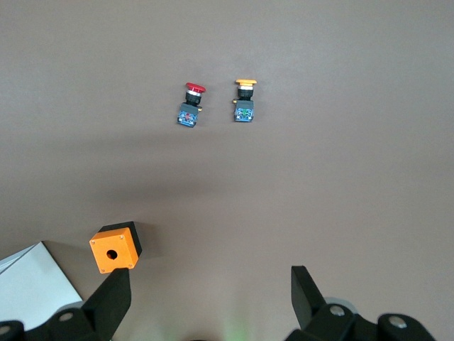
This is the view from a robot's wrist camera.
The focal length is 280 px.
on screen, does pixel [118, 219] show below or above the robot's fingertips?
above
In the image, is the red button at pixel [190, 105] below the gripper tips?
no
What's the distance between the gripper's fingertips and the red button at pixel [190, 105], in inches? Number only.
15.6
